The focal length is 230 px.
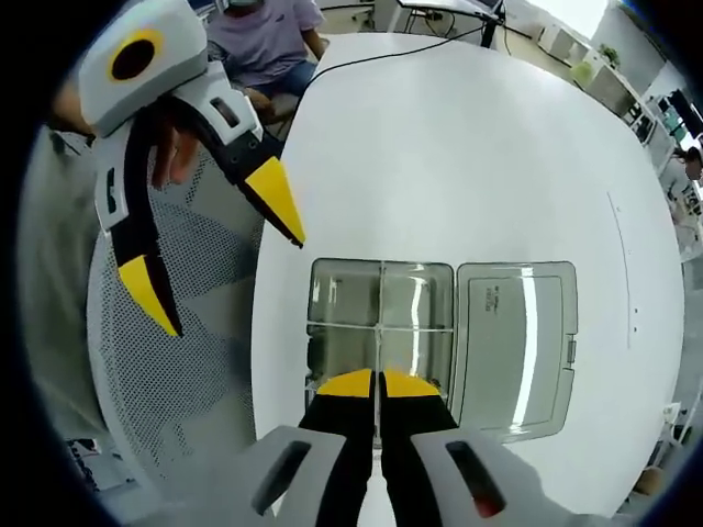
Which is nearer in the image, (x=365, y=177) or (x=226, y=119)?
(x=226, y=119)

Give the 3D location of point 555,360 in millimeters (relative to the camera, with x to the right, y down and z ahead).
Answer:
(166, 84, 144)

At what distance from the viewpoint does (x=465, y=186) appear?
0.824 feet

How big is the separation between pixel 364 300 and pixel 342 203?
110 millimetres

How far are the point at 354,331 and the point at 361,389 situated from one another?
5.33 inches

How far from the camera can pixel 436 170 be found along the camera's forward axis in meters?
0.257

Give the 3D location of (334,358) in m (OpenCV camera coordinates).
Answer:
(-0.034, 0.090, 0.213)

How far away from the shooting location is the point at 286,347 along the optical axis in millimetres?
219

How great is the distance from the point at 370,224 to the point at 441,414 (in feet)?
0.671

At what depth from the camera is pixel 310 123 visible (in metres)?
0.284

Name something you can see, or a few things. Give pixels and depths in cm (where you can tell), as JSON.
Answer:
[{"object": "grey mesh chair", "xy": [186, 361]}, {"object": "open lid", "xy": [516, 340], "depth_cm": 16.5}, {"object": "thin transparent divider panel", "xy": [378, 354]}]

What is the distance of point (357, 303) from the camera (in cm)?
22.5

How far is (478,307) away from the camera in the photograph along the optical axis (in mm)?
182

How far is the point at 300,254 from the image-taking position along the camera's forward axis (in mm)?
240

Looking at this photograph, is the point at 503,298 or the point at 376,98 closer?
the point at 503,298

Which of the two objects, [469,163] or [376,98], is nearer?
[469,163]

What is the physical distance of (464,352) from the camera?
176mm

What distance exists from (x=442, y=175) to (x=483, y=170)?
0.204 feet
